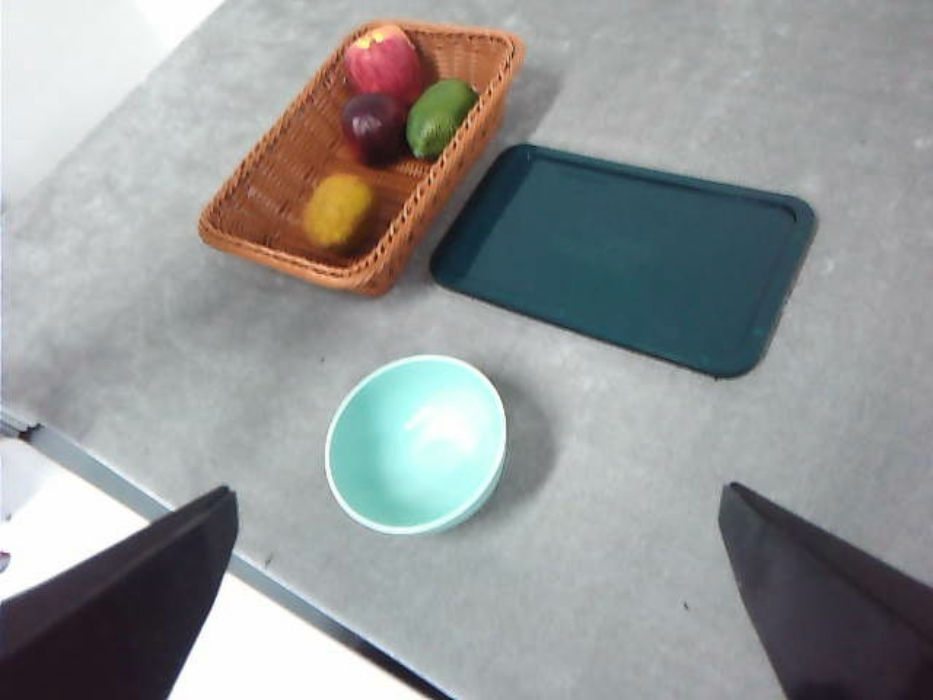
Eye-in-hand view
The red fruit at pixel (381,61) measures 68 millimeters across.
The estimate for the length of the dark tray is 268 millimeters.
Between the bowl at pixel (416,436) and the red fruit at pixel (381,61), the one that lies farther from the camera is the red fruit.
